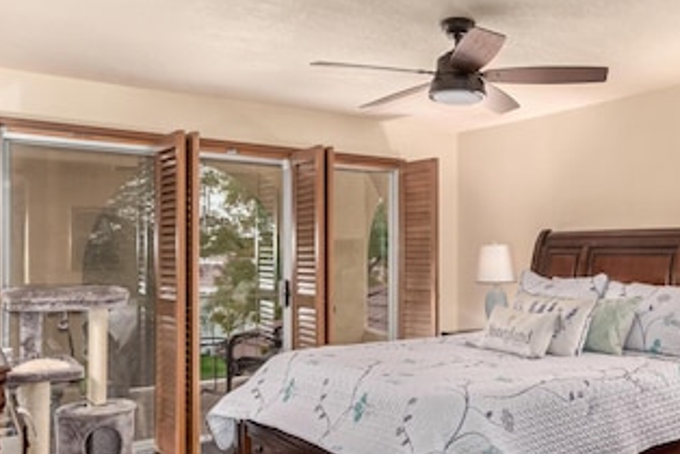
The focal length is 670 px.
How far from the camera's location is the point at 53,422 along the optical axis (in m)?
4.63

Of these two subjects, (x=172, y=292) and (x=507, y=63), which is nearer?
(x=507, y=63)

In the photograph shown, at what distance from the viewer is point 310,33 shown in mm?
3652

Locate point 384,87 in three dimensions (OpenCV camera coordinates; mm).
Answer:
(331, -975, 4720)

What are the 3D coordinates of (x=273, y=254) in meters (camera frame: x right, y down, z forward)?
(-0.51, 0.22, 5.67)

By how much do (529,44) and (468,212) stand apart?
2.82m

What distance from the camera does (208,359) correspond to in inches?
218

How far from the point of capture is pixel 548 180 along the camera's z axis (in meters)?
5.36

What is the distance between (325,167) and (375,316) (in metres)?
1.73

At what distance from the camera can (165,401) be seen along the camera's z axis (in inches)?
190

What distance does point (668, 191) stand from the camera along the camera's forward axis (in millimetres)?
4376

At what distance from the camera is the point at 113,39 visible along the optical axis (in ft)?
12.8

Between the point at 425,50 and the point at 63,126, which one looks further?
the point at 63,126

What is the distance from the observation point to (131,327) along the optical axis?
5215mm

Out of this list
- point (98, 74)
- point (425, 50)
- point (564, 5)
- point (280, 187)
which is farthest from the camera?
point (280, 187)

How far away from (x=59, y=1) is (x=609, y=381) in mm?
3141

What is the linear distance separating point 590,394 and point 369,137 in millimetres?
3487

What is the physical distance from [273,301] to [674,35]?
144 inches

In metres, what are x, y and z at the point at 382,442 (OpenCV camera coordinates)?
(0.18, 0.87, 2.70)

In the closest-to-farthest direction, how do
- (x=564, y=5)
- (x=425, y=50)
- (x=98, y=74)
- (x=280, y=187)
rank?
(x=564, y=5)
(x=425, y=50)
(x=98, y=74)
(x=280, y=187)

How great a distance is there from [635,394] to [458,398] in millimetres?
1086

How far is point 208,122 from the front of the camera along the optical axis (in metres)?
5.27

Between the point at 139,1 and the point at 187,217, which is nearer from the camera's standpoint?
the point at 139,1
